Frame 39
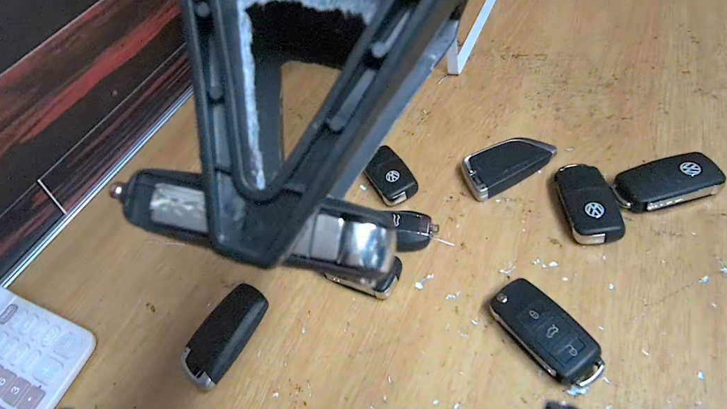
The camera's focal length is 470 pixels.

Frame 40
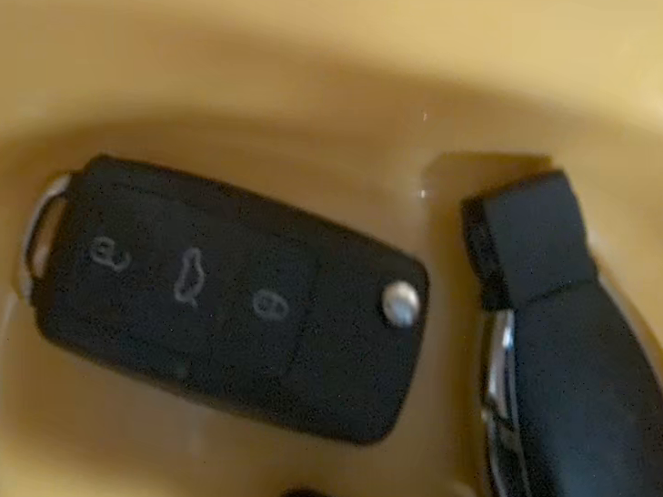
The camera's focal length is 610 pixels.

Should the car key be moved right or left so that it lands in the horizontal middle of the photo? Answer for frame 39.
Left.

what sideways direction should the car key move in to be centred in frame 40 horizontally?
Right.

